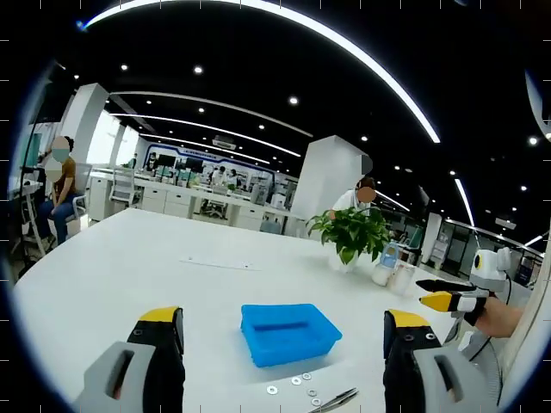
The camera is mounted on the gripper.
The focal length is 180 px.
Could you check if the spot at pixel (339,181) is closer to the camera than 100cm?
No.
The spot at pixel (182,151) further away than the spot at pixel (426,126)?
Yes.
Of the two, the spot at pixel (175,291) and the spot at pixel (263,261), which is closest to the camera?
the spot at pixel (175,291)
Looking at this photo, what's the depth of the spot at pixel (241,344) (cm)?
The depth is 26.1cm.
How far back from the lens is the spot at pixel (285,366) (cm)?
Roughly 23.2cm from the viewpoint.
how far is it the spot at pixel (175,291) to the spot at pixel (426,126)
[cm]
Best guess: 263.9cm.
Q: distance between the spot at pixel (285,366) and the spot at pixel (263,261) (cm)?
It's about 47.5cm.
